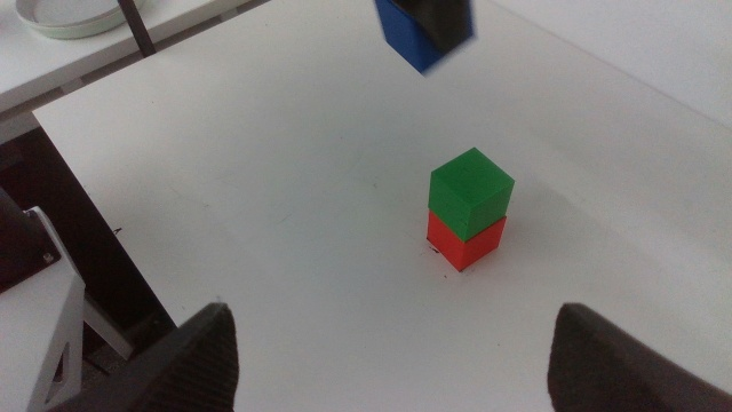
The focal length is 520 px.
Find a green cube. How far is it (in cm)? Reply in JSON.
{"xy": [471, 187], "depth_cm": 42.3}
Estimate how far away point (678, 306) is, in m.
0.464
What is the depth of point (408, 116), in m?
0.618
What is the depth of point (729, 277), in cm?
48.0
